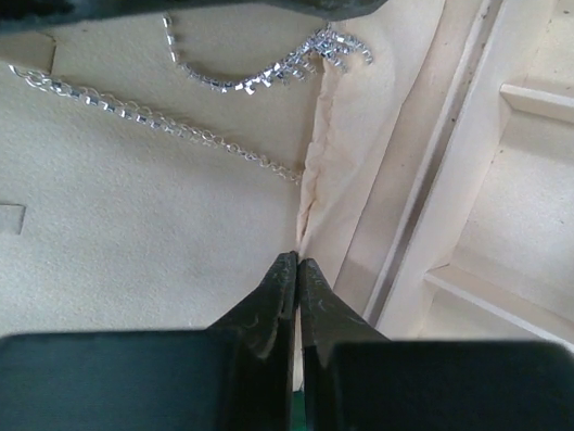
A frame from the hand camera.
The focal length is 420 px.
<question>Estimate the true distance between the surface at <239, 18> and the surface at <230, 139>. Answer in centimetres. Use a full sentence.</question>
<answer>Taking depth into account, the surface at <239, 18> and the surface at <230, 139> are 3.6 centimeters apart.</answer>
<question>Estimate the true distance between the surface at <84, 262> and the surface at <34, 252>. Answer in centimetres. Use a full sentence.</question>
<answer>Taking depth into account, the surface at <84, 262> and the surface at <34, 252> are 1.4 centimeters apart.</answer>
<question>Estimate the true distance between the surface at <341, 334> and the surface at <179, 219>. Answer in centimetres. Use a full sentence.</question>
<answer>Taking depth into account, the surface at <341, 334> and the surface at <179, 219> are 8.1 centimeters apart.</answer>
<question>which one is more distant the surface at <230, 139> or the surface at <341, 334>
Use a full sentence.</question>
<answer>From the camera's viewpoint, the farther of the surface at <230, 139> and the surface at <341, 334> is the surface at <230, 139>.</answer>
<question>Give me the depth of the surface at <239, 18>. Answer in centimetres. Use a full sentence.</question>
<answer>Along the camera's viewing axis, the surface at <239, 18> is 12.4 centimeters out.</answer>
